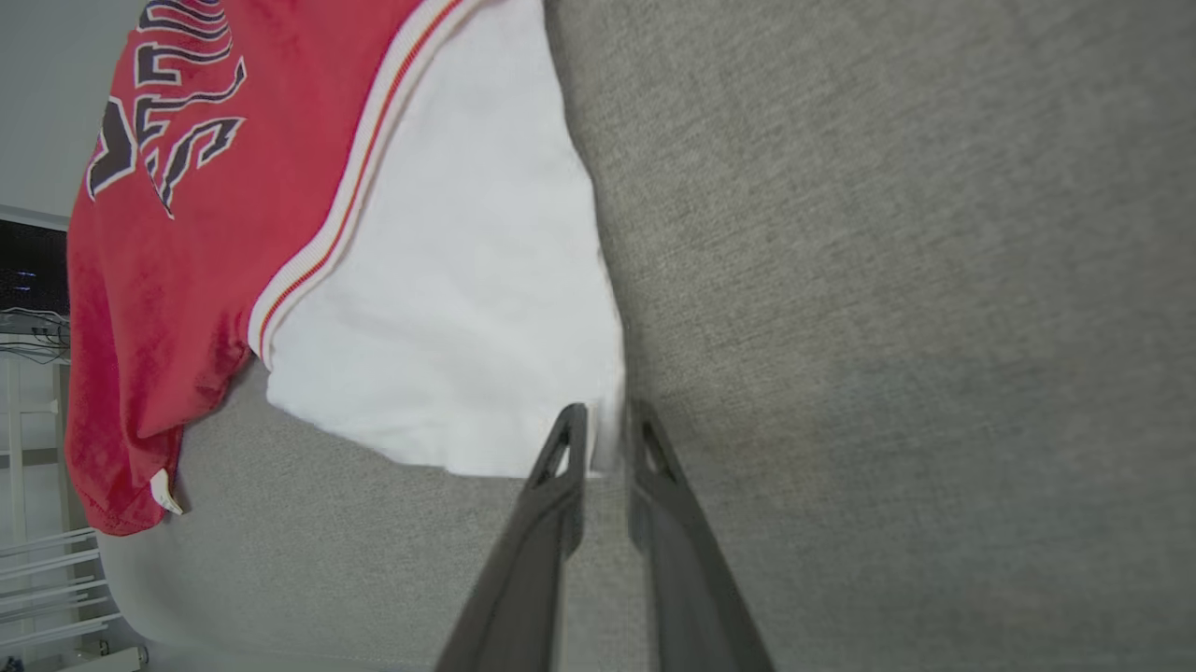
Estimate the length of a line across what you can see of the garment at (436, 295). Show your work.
True size ≈ 12.1 cm
Edge pixels: (417, 88), (454, 472)
Size in the image = √((454 − 417)² + (472 − 88)²) = 386 px
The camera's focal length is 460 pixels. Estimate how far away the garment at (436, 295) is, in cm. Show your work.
Depth = focal length × true size / size in the image = 460 × 12.1 / 386 = 14.4 cm
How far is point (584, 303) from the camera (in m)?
0.127
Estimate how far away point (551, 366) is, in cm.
13.1
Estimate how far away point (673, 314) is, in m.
0.115
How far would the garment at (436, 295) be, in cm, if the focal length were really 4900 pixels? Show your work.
Depth = focal length × true size / size in the image = 4900 × 12.1 / 386 = 153.6 cm
